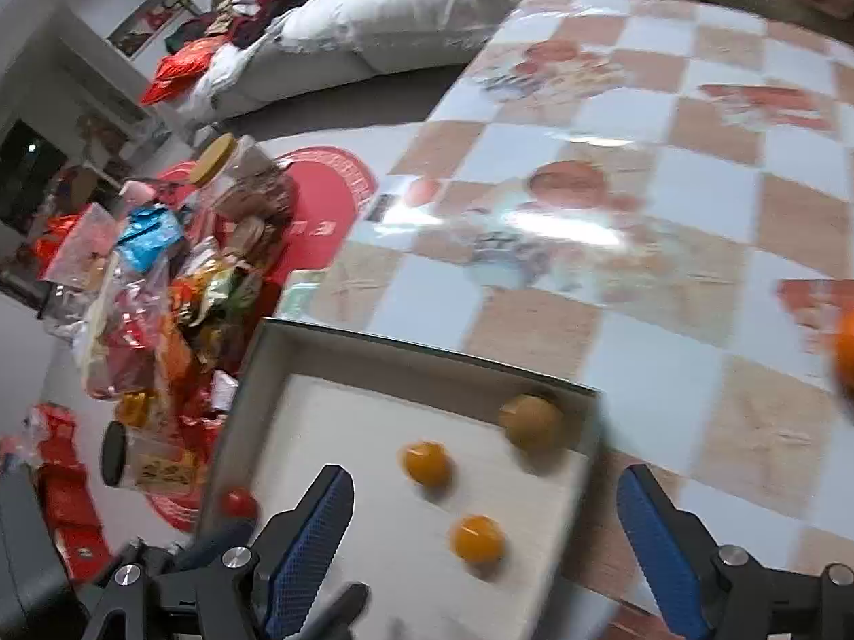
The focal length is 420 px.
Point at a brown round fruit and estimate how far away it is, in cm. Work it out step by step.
Pixel: (529, 421)
Edges: (499, 418), (561, 428)
Size in pixels = √((561 − 499)² + (428 − 418)²) = 63 px
Physical size ≈ 2.7 cm
Depth = focal length × physical size ÷ size in pixels = 420 × 2.7 ÷ 63 = 18.0 cm
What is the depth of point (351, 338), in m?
0.216
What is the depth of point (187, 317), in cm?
50.8
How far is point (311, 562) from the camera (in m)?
0.083
